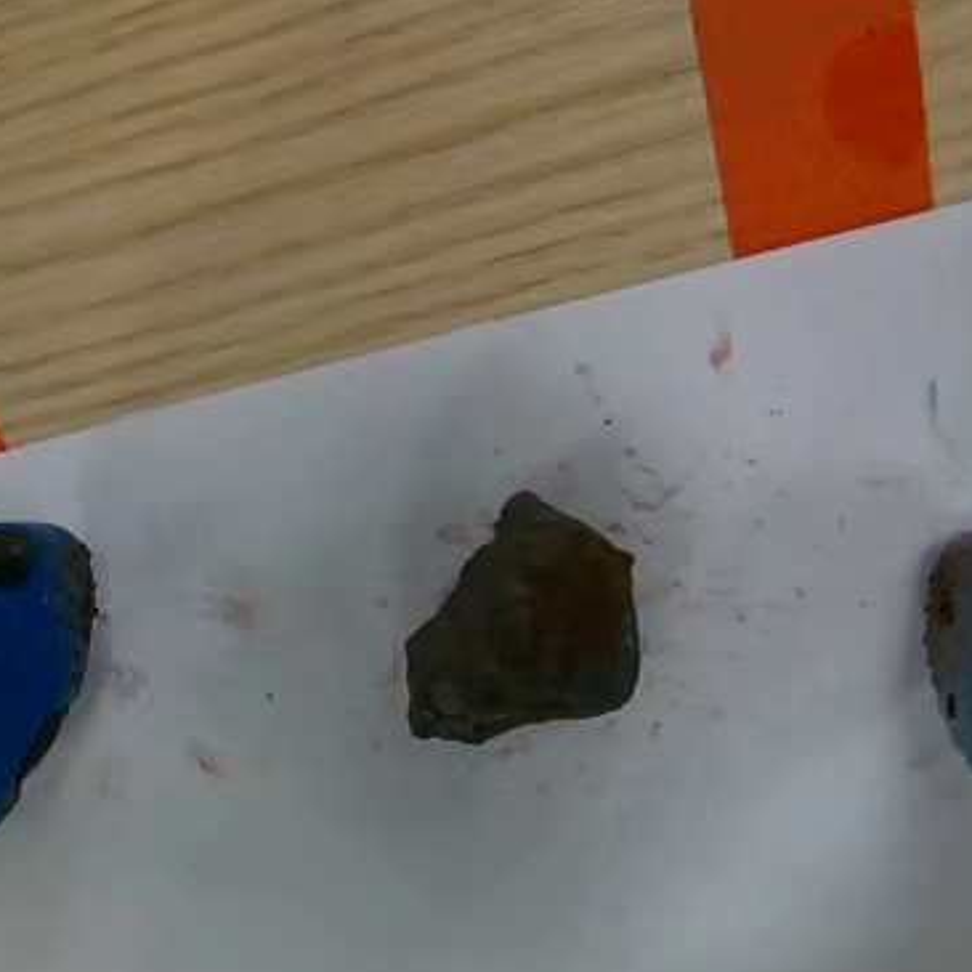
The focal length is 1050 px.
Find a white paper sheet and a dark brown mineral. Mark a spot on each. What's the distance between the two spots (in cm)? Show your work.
White paper sheet: at (718, 930), depth ≈ 13.7 cm
Dark brown mineral: at (529, 644), depth ≈ 10.8 cm
Offset in the image plane ≈ 4.9 cm
Depth offset = 13.7 − 10.8 = 2.9 cm
Distance = √(offset in the image plane² + depth offset²) = √(4.9² + 2.9²) = 5.7 cm
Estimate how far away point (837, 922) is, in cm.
13.5
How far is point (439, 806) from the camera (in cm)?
13.3
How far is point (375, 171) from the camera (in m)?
0.11
